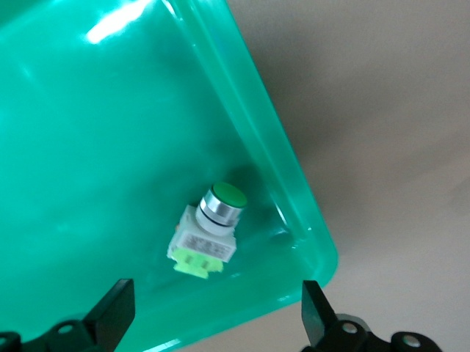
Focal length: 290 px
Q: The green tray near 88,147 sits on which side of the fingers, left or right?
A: left
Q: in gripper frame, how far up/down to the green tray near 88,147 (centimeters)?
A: 8.1 centimeters up
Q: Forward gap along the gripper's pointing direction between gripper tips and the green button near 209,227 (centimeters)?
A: 1.8 centimeters
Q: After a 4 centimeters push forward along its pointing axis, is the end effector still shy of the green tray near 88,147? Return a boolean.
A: false
